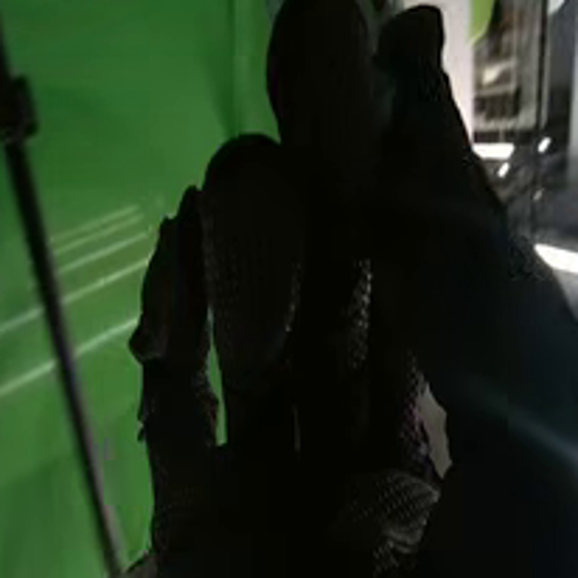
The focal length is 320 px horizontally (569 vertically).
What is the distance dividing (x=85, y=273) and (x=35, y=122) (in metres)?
0.887

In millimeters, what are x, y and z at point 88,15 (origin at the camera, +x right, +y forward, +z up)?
(-621, 958, 477)

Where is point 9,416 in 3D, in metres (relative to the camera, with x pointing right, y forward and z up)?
(-0.915, 1.027, -0.235)

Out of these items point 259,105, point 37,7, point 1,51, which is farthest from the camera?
point 259,105

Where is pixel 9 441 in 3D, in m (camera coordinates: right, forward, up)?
(-0.919, 1.032, -0.283)

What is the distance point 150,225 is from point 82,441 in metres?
0.860

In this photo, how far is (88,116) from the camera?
0.999 m

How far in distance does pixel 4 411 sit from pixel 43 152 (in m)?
0.491

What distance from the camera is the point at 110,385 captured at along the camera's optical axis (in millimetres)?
1167

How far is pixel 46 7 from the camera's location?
3.006 ft

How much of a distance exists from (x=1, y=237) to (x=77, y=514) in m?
0.602

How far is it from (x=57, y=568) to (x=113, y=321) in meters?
0.547

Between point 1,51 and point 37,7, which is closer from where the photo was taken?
point 1,51

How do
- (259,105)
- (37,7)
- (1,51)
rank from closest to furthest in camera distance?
(1,51), (37,7), (259,105)

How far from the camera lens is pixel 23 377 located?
103.7cm

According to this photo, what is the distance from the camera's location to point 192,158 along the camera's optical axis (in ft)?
3.791

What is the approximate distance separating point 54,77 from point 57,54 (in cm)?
3.9

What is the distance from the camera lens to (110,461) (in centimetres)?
120.2

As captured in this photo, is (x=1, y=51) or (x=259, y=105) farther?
(x=259, y=105)

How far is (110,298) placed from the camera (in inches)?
43.67

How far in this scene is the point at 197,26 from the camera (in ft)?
3.575

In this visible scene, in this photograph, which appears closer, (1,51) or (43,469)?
(1,51)

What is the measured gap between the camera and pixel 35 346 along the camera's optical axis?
104.6cm
